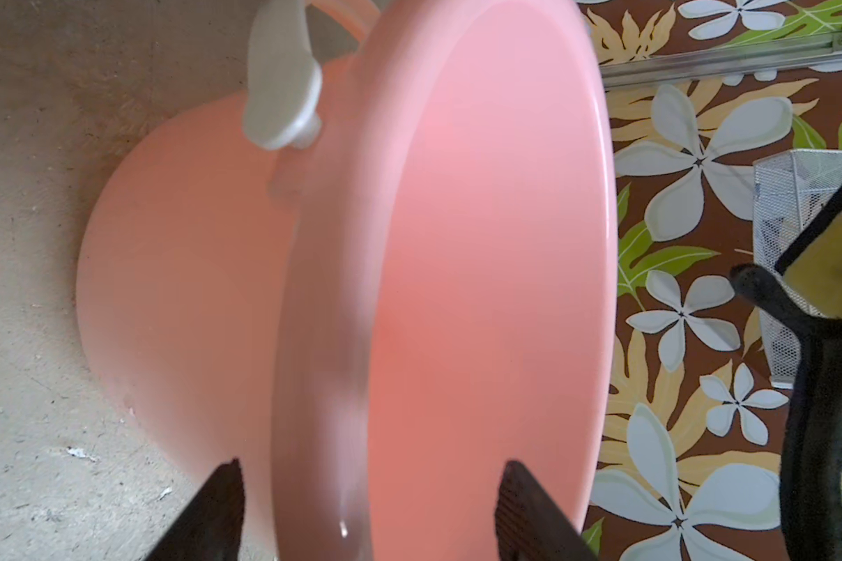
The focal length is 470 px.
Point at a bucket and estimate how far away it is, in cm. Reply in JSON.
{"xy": [350, 254], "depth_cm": 7.7}
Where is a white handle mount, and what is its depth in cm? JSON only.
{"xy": [290, 125], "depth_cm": 8.1}
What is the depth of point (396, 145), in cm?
8.3
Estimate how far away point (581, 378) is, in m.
0.233
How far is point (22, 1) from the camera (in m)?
0.191
